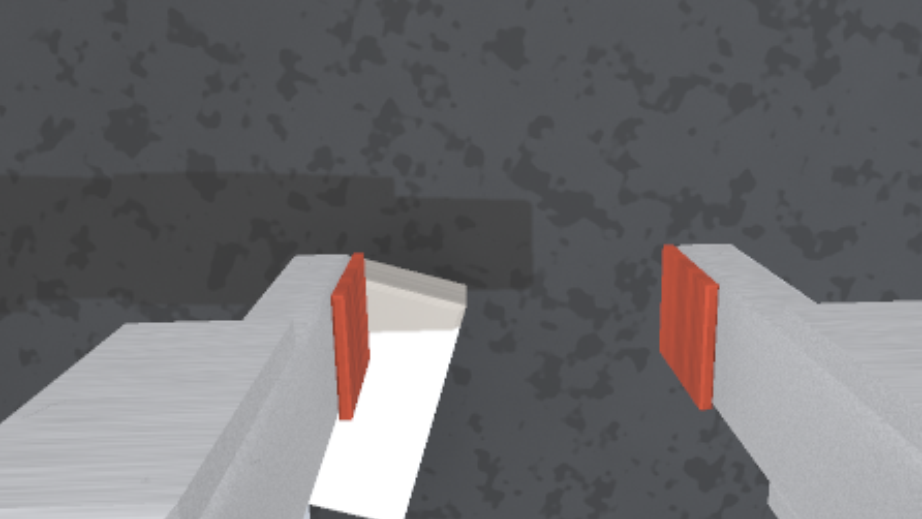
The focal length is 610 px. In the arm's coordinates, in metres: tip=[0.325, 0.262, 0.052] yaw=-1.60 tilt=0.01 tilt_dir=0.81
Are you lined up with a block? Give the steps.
Block: at (393, 393)
Where the gripper would land: (503, 252)
Offset right in the picture ≈ -0.028 m
Offset up in the picture ≈ -0.030 m
Picture right, in the arm's axes = (cos(yaw), sin(yaw)) = (cos(-1.60), sin(-1.60)) = (-0.029, -1.000)
Picture up, in the arm's axes = (-sin(yaw), cos(yaw)) = (1.000, -0.029)
Move = offset right × picture right + offset up × picture up = -0.028 × (-0.029, -1.000) + (-0.030) × (1.000, -0.029) = (-0.029, 0.029) m
Target = tip + move = (0.325, 0.262) + (-0.029, 0.029) = (0.296, 0.291) m
Distance to move = √((-0.029)² + 0.029²) = 0.041 m
Lined up (within 0.02 m)? 0.041 ≥ 0.02, so no
